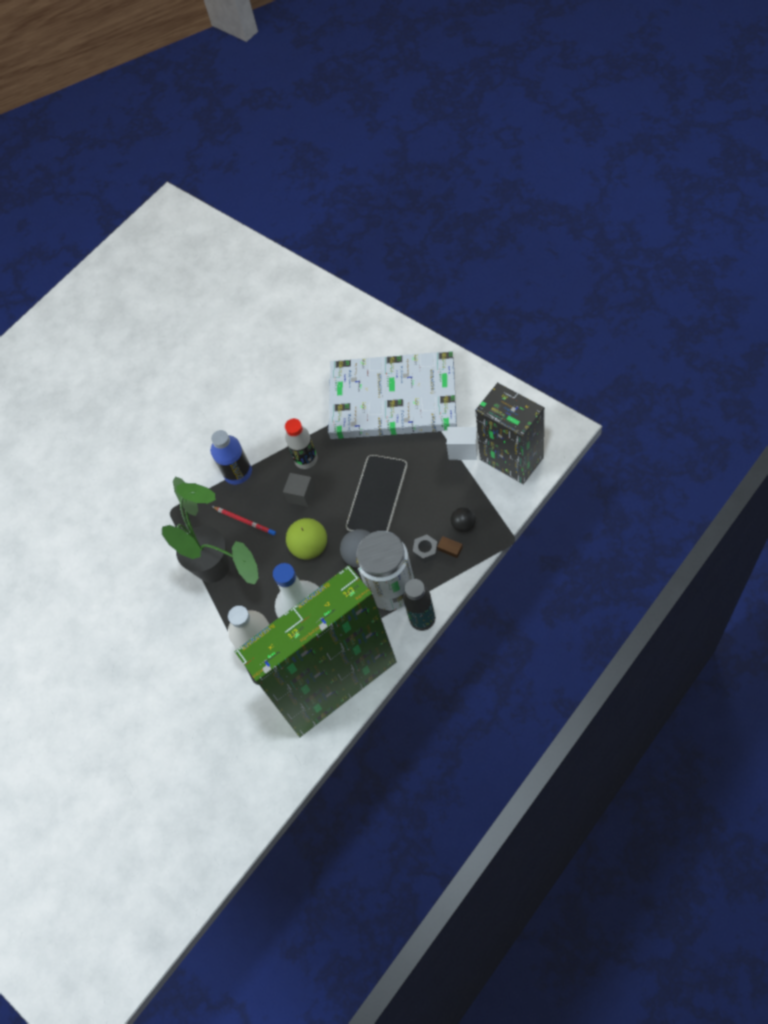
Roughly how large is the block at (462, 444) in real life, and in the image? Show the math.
Real size ~ 5.9 cm
Endpoints: (462, 427), (462, 459)
Size in pixels = 459 - 427 = 32 px
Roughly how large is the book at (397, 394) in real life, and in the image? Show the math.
Real size ~ 23.3 cm
Endpoints: (329, 399), (454, 390)
Size in pixels = sqrt((454 - 329)**2 + (399 - 390)**2) = 125 px
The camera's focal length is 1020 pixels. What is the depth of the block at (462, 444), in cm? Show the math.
Depth = focal length * real size / size in pixels = 1020 * 5.9 / 32 = 188.1 cm
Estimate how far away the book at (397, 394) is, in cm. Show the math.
Depth = focal length * real size / size in pixels = 1020 * 23.3 / 125 = 190.1 cm
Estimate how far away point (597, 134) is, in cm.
304.0
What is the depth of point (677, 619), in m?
1.283
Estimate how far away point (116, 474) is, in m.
1.908
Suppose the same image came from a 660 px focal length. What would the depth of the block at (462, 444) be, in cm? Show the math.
Depth = focal length * real size / size in pixels = 660 * 5.9 / 32 = 121.7 cm
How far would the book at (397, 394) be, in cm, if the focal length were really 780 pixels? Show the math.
Depth = focal length * real size / size in pixels = 780 * 23.3 / 125 = 145.4 cm
